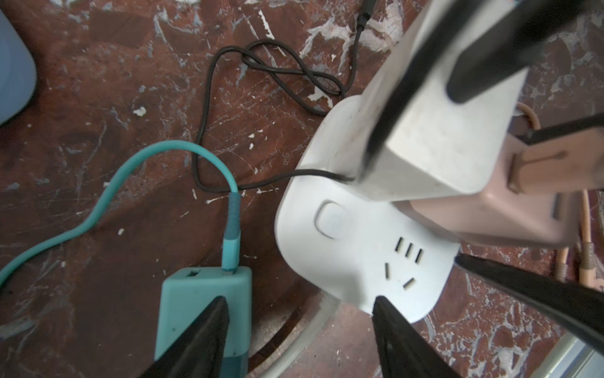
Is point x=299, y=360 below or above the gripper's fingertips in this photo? Below
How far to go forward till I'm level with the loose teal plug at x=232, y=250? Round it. 2 centimetres
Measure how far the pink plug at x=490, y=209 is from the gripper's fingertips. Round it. 8 centimetres
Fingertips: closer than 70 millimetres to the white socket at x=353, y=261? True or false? True
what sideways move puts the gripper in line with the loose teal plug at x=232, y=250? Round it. Left by 3 centimetres
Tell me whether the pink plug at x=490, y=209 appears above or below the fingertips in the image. Above
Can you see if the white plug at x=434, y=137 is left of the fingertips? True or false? False
